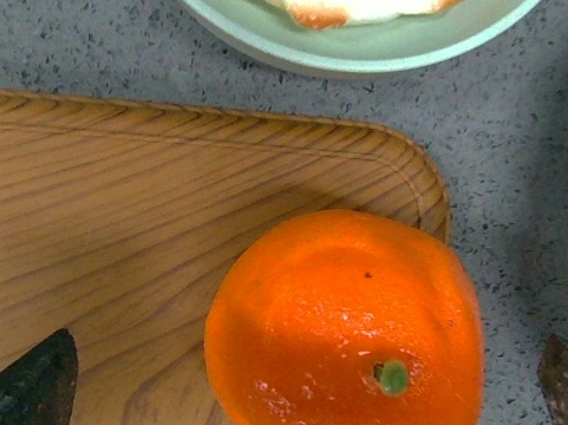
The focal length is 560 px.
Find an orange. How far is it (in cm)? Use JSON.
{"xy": [342, 341], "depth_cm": 12.5}
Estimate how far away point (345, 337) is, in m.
0.125
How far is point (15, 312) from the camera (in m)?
0.174
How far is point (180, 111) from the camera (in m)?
0.183
